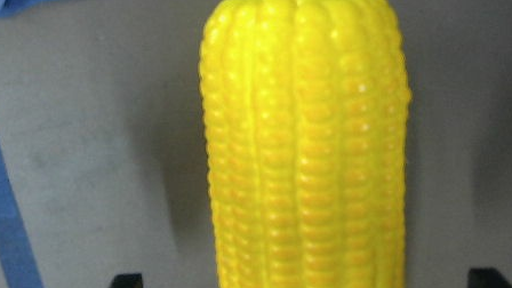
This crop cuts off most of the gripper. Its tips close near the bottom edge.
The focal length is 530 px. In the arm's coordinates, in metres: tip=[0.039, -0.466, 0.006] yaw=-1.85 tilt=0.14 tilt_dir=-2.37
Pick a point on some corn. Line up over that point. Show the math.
Corn: at (304, 79)
Spot straight below the gripper: (302, 283)
Offset right in the picture: about -0.005 m
Offset up in the picture: about 0.067 m
Picture right, in the arm's axes = (cos(yaw), sin(yaw)) = (cos(-1.85), sin(-1.85)) = (-0.276, -0.961)
Picture up, in the arm's axes = (-sin(yaw), cos(yaw)) = (0.961, -0.276)
Move = offset right * picture right + offset up * picture up = -0.005 * (-0.276, -0.961) + 0.067 * (0.961, -0.276) = (0.066, -0.014) m
Target = tip + move = (0.039, -0.466) + (0.066, -0.014) = (0.105, -0.480) m
Distance to move = sqrt(0.066^2 + (-0.014)^2) = 0.067 m
Lined up before moving (within 0.02 m)? 0.067 >= 0.02, so no
